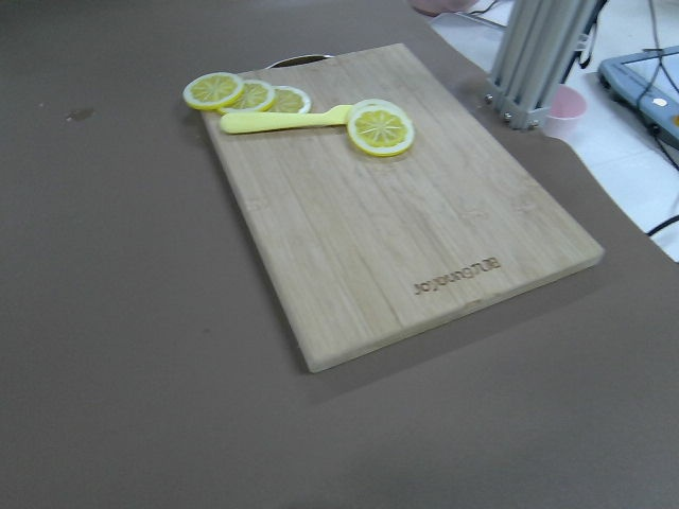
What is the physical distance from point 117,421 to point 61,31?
494 millimetres

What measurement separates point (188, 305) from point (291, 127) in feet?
0.631

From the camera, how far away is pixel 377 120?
0.441 meters

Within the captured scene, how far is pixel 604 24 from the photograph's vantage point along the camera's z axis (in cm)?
88.3

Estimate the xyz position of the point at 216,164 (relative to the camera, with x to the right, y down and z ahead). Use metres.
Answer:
(-0.111, -0.079, 0.438)

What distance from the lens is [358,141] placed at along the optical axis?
1.401ft

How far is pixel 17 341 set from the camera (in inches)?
12.58

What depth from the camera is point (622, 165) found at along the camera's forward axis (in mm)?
628

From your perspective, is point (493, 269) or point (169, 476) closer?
point (169, 476)

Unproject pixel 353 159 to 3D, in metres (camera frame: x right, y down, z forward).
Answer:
(0.011, -0.081, 0.425)

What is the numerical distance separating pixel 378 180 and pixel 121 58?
338 mm

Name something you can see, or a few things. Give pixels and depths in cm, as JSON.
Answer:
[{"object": "wooden cutting board", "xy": [403, 244], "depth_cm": 36.8}]

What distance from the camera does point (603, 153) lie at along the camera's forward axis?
64.2 centimetres

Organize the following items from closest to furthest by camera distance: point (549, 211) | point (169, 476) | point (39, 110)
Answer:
point (169, 476) → point (549, 211) → point (39, 110)

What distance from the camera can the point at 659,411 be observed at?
1.019 feet

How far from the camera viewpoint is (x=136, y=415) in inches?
11.56

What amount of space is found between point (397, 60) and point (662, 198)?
14.20 inches

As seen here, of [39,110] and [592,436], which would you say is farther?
[39,110]
